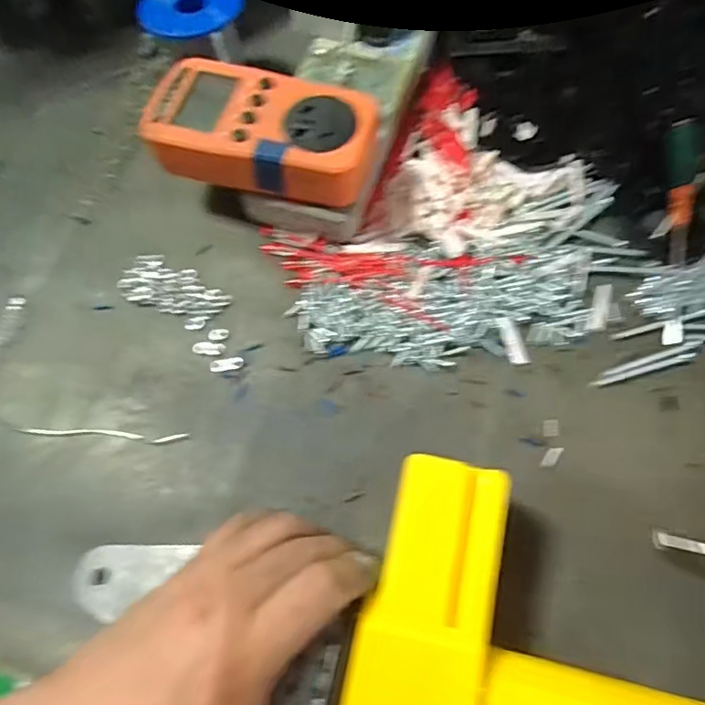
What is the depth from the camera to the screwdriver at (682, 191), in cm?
32.8
